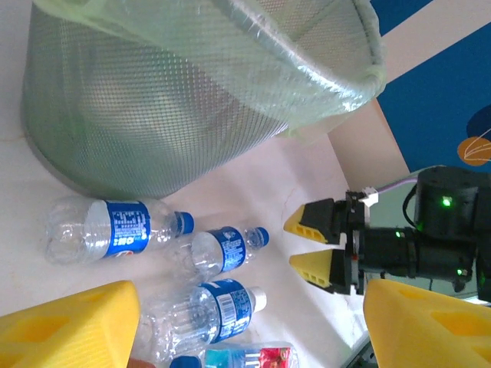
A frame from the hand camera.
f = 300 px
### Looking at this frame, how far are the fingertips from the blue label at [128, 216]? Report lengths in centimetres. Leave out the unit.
22.8

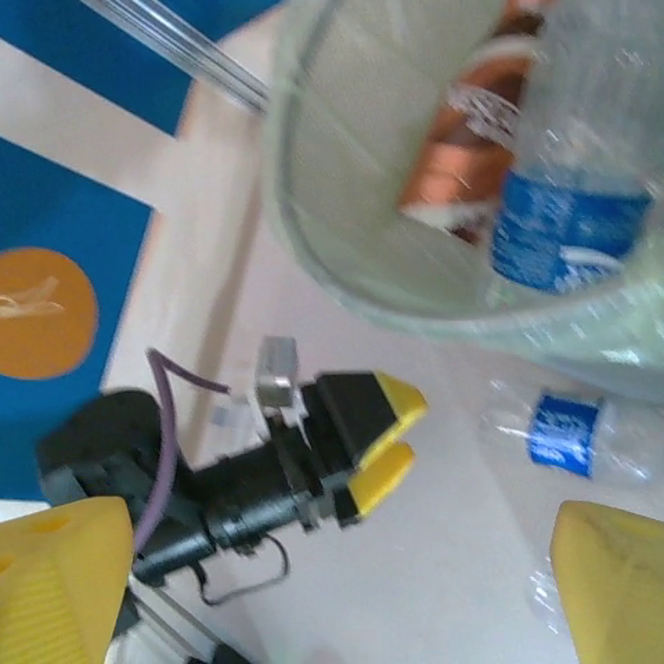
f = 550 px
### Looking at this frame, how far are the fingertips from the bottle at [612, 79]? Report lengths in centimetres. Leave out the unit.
23.1

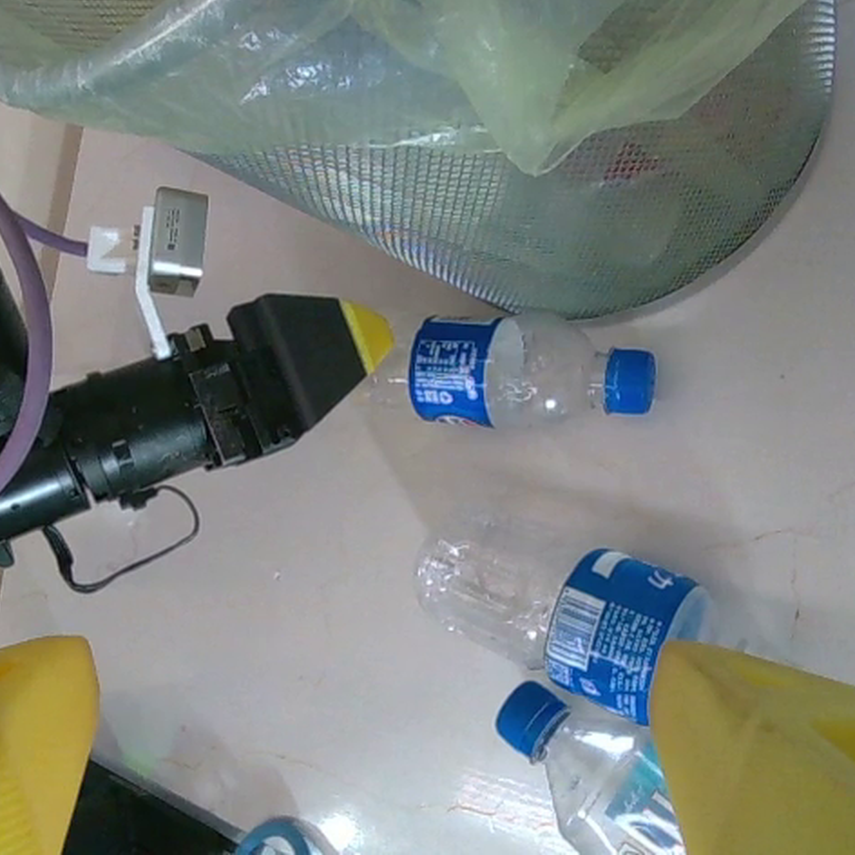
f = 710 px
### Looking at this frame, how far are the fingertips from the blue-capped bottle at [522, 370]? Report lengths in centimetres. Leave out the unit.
26.2

